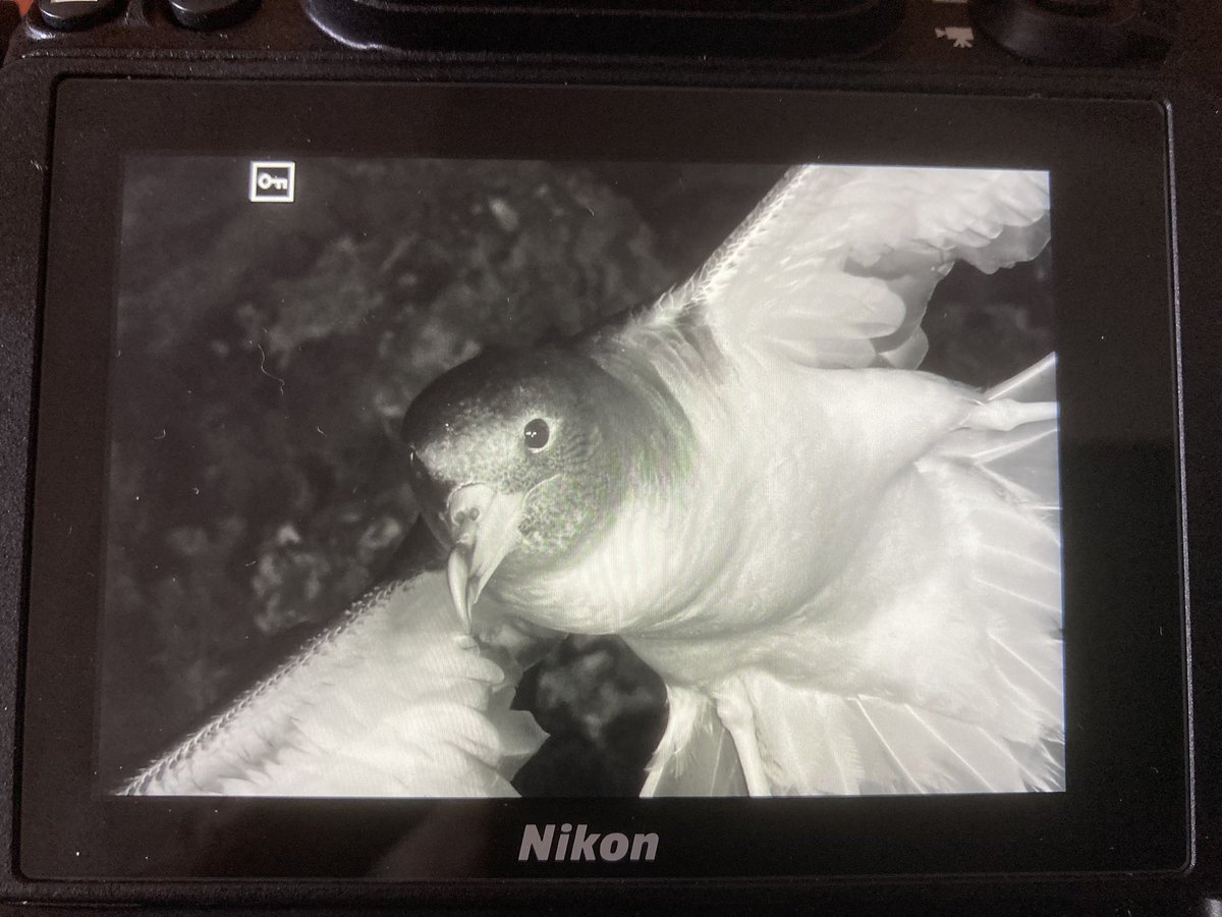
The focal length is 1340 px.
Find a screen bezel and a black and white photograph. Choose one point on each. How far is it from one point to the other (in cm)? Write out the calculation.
Screen bezel: at (696, 842), depth ≈ 9.5 cm
Black and white photograph: at (579, 479), depth ≈ 9.7 cm
Gap across the image ≈ 2.7 cm
Depth gap = 9.7 − 9.5 = 0.2 cm
Distance = √(gap across the image² + depth gap²) = √(2.7² + 0.2²) = 2.7 cm
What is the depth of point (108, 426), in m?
0.094
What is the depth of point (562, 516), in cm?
9.7
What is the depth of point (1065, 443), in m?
0.097
